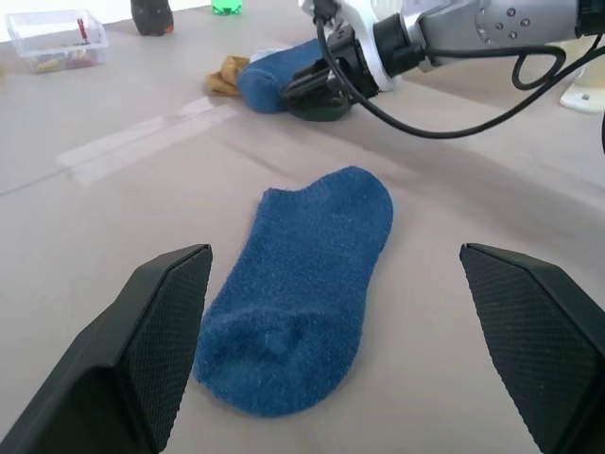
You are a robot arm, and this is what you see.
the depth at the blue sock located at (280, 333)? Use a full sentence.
From where the picture was taken, the blue sock located at (280, 333) is about 16.9 centimeters away.
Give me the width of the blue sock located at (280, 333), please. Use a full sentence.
The blue sock located at (280, 333) is approximately 7.5 centimeters in width.
